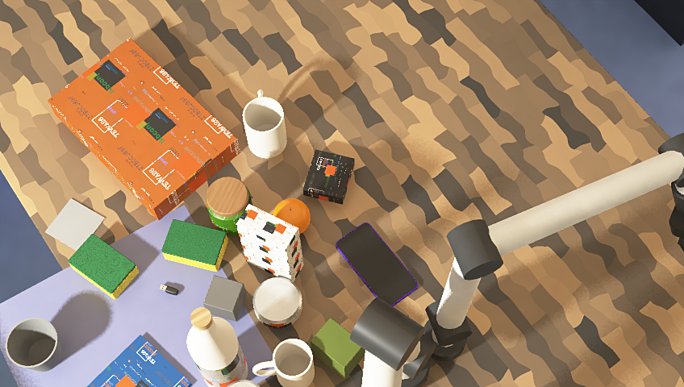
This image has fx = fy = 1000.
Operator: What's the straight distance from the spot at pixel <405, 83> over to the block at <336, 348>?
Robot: 57 cm
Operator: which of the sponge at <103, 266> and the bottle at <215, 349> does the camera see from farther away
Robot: The sponge
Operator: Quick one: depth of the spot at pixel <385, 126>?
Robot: 191 cm
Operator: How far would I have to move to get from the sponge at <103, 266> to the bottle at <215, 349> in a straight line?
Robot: 35 cm
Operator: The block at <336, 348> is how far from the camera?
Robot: 165 cm
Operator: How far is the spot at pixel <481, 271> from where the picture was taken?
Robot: 135 cm
